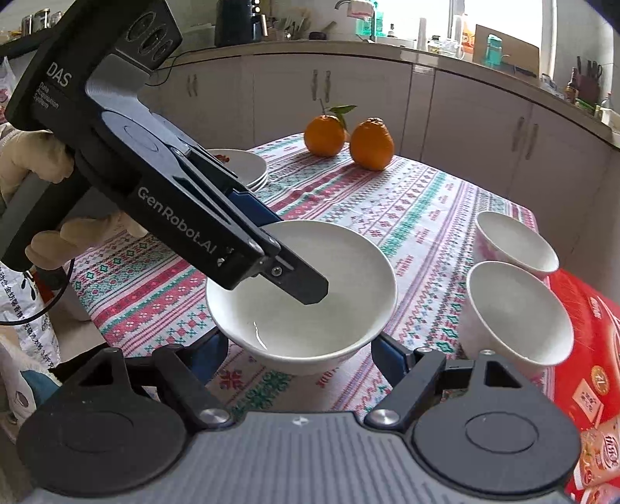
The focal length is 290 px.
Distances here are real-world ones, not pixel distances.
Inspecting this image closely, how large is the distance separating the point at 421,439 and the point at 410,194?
1.409 feet

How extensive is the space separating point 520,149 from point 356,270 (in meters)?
1.032

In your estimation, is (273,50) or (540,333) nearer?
(540,333)

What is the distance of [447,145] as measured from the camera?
2.988 feet

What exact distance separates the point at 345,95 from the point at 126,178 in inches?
45.71

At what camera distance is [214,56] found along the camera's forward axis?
1.162m

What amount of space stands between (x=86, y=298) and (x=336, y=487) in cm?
28.4

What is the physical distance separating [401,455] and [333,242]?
5.84 inches

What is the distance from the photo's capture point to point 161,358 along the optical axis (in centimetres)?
8.2

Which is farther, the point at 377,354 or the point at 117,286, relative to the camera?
the point at 117,286

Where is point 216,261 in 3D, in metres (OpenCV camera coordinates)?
(-0.029, -0.002, 0.099)

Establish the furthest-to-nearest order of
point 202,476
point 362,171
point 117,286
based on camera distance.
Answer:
point 362,171
point 117,286
point 202,476

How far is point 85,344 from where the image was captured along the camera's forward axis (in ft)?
2.615

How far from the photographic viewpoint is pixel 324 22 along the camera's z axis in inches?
47.25

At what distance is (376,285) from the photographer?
0.528 ft

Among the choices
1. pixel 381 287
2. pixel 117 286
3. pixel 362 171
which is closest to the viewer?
pixel 381 287

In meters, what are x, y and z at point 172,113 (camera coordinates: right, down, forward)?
(-0.839, -0.997, 1.570)

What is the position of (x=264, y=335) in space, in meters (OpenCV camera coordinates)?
(-0.021, 0.041, 0.167)

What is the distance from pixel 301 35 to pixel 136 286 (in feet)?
5.630

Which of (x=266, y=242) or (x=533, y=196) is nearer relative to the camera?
(x=266, y=242)

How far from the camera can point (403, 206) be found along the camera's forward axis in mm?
386

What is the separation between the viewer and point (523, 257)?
266 millimetres

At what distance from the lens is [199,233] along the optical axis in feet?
0.307
